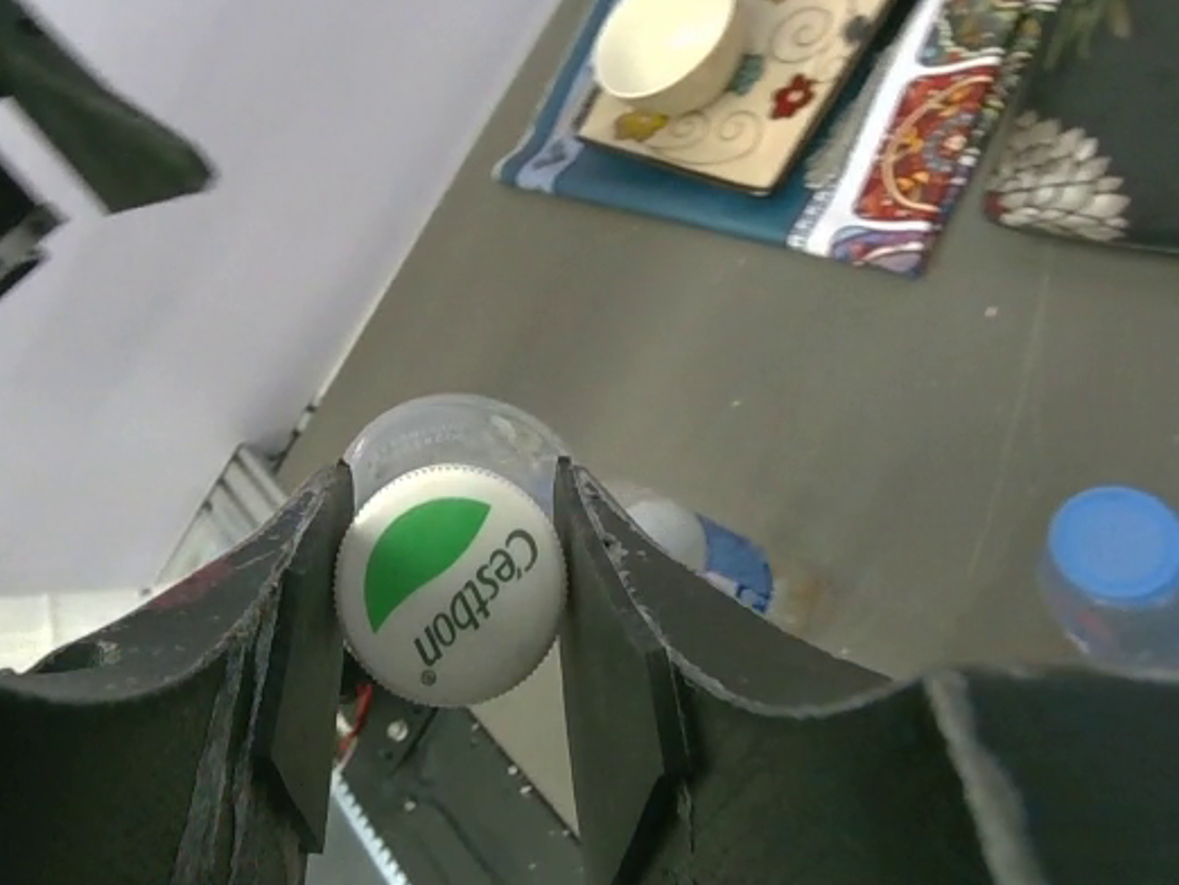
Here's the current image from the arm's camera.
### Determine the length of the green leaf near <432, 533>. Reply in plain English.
Roughly 1.9 cm.

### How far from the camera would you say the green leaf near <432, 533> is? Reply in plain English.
Maybe 11.7 cm.

